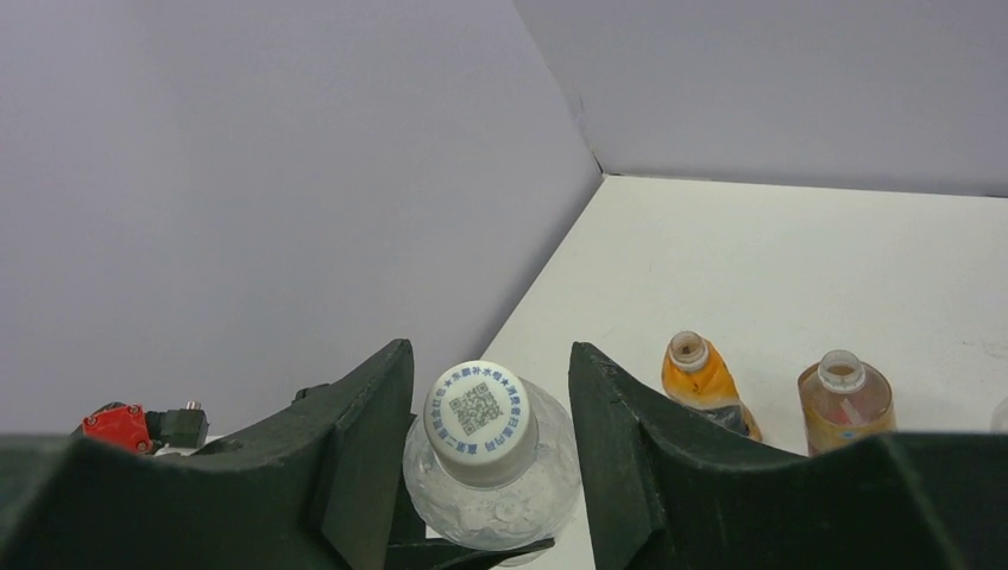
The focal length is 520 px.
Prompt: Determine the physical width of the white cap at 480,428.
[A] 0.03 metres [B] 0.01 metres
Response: A

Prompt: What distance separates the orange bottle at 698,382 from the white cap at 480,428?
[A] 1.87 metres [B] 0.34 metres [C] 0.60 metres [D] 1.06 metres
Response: B

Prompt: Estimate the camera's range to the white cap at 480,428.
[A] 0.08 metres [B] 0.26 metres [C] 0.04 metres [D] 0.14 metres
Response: D

